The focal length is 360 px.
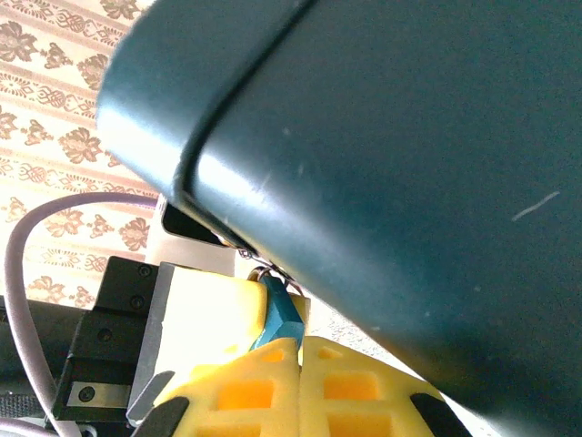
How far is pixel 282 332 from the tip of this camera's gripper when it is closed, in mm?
11

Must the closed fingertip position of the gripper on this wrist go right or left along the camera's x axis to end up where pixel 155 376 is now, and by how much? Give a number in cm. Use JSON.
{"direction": "left", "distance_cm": 4.3}

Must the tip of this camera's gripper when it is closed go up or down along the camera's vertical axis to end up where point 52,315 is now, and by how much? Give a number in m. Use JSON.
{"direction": "down", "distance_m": 0.021}

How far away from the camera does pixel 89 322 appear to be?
150 mm

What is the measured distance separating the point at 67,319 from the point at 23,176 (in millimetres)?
562

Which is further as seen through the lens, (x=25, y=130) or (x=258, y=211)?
(x=25, y=130)

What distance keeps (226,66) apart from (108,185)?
713 millimetres

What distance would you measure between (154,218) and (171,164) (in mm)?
138

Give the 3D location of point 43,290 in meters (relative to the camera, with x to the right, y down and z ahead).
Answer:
(-0.466, 0.135, 0.653)

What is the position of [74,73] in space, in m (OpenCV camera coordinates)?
(-0.403, -0.266, 0.645)

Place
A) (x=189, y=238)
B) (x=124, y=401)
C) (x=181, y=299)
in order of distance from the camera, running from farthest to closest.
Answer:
(x=189, y=238)
(x=124, y=401)
(x=181, y=299)

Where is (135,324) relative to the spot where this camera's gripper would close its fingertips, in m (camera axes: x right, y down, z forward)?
(-0.072, 0.012, 0.064)

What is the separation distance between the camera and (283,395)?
0.208 feet

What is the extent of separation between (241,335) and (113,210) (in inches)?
26.51

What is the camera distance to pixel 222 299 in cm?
11.1

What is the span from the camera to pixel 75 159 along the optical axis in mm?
656

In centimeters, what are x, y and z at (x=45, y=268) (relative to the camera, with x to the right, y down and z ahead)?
(-45.9, 9.2, 65.1)

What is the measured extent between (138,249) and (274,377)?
2.336 feet

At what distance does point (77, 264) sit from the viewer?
2.201 ft

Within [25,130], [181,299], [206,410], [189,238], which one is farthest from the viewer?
[25,130]

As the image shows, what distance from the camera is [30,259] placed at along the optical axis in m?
0.64

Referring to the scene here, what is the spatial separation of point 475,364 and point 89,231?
0.75 m

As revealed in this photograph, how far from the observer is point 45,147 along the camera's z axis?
0.64m

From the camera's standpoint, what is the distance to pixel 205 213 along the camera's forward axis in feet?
0.23

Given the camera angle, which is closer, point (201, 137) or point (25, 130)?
point (201, 137)

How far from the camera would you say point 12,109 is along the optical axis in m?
0.61
